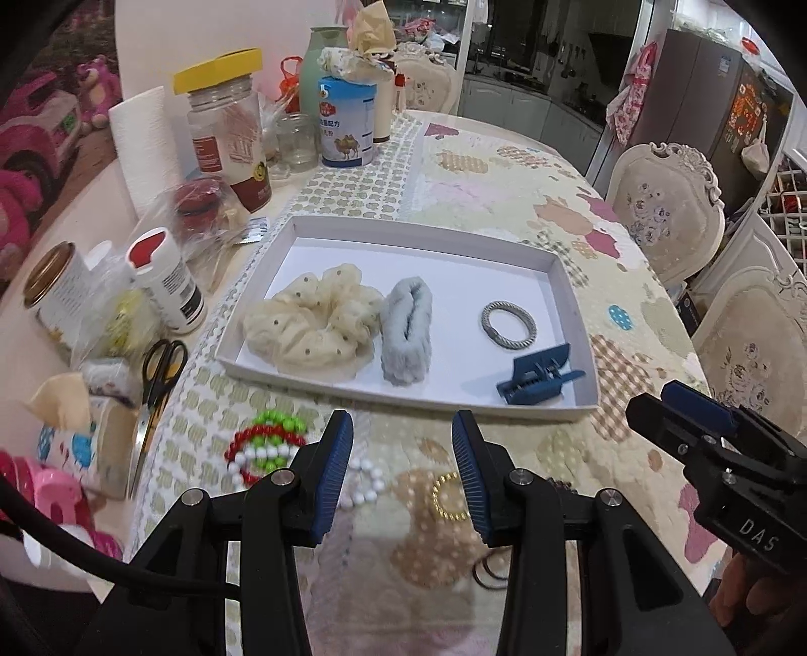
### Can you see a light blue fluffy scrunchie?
Yes.

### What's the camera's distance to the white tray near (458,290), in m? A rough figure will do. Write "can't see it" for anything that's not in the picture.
0.33 metres.

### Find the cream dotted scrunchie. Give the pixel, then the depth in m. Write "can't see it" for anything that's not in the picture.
(313,323), 0.26 metres

